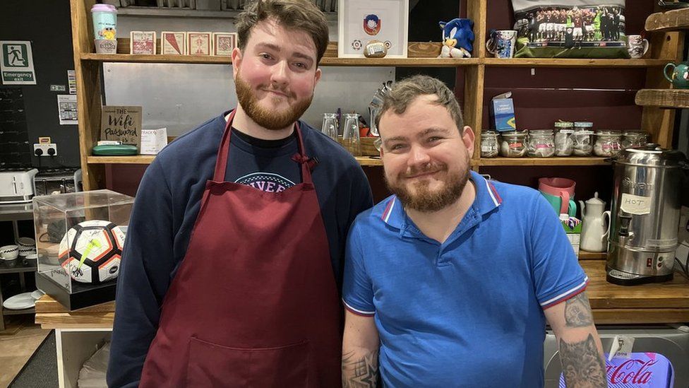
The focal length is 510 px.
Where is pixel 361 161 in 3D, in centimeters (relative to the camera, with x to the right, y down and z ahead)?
(9, -17, 263)

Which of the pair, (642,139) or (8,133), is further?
(8,133)

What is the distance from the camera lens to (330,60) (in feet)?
8.34

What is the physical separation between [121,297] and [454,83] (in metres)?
2.21

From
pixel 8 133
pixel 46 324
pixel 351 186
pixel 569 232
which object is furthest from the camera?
pixel 8 133

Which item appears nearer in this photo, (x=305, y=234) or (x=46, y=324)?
(x=305, y=234)

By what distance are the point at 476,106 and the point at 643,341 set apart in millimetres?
1305

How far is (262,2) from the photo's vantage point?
1.36m

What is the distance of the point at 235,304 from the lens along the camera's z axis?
138 centimetres

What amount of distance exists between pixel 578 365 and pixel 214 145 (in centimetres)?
113

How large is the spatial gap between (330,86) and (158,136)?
1479mm

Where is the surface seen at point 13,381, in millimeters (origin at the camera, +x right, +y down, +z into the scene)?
(-2105, 1192, 3262)

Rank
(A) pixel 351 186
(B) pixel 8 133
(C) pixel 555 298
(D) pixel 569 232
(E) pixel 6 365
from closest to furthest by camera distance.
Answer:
(C) pixel 555 298, (A) pixel 351 186, (D) pixel 569 232, (E) pixel 6 365, (B) pixel 8 133

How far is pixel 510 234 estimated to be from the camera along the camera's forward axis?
1.34 meters

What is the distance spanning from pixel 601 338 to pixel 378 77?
7.56 ft

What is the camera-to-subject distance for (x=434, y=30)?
3678 millimetres

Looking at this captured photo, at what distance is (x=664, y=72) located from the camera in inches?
95.1

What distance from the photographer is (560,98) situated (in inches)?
116

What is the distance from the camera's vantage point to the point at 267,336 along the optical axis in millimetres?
1392

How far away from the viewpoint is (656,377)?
1.91 metres

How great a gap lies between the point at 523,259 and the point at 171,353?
973 mm

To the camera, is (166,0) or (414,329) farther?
(166,0)

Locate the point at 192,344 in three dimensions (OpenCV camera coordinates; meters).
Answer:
(-0.41, 0.41, 1.39)
